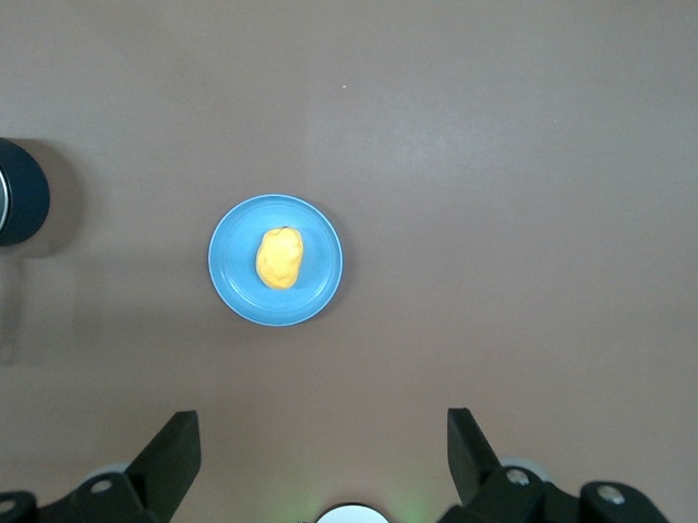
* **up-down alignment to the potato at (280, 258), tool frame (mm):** up 16
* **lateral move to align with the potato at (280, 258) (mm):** left 85
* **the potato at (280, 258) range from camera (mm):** 596
